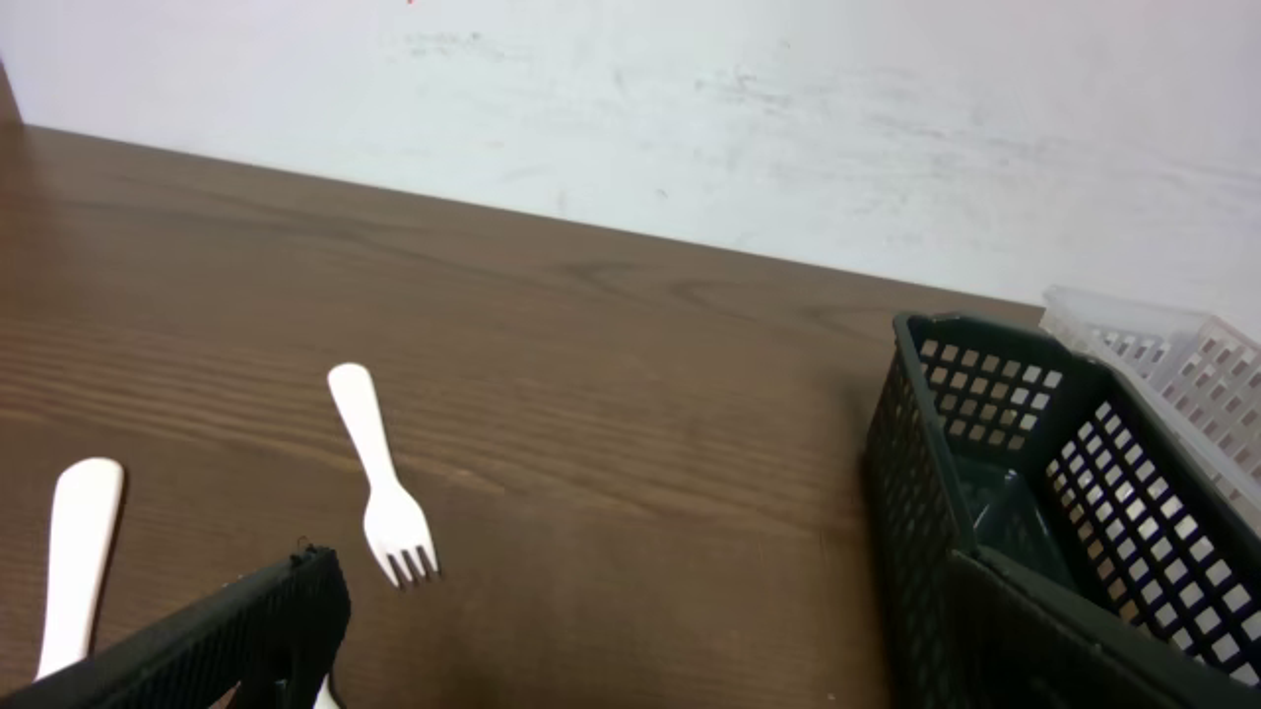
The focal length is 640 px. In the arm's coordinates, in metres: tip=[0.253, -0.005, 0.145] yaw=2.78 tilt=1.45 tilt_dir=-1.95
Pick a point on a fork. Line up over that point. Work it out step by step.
Fork: pixel (379, 479)
Spot straight below the gripper: below the picture
Error right in the picture ≈ -0.095 m
Error up in the picture ≈ 0.162 m
Picture right, in the arm's axes = (cos(yaw), sin(yaw)) = (cos(2.78), sin(2.78)) = (-0.935, 0.354)
Picture up, in the arm's axes = (-sin(yaw), cos(yaw)) = (-0.354, -0.935)
Move = error right × picture right + error up × picture up = -0.095 × (-0.935, 0.354) + 0.162 × (-0.354, -0.935) = (0.031, -0.185) m
Goal = tip + move = (0.253, -0.005) + (0.031, -0.185) = (0.284, -0.190) m
Distance to move = √(0.031² + (-0.185)²) = 0.188 m
Lined up before moving (within 0.02 m)? 0.188 ≥ 0.02, so no
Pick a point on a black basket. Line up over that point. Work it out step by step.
Black basket: pixel (1045, 532)
Spot straight below the gripper: below the picture
Error right in the picture ≈ 0.256 m
Error up in the picture ≈ 0.178 m
Picture right, in the arm's axes = (cos(yaw), sin(yaw)) = (cos(2.78), sin(2.78)) = (-0.935, 0.354)
Picture up, in the arm's axes = (-sin(yaw), cos(yaw)) = (-0.354, -0.935)
Move = error right × picture right + error up × picture up = 0.256 × (-0.935, 0.354) + 0.178 × (-0.354, -0.935) = (-0.302, -0.076) m
Goal = tip + move = (0.253, -0.005) + (-0.302, -0.076) = (-0.049, -0.081) m
Distance to move = √((-0.302)² + (-0.076)²) = 0.311 m
Lined up before moving (within 0.02 m)? 0.311 ≥ 0.02, so no
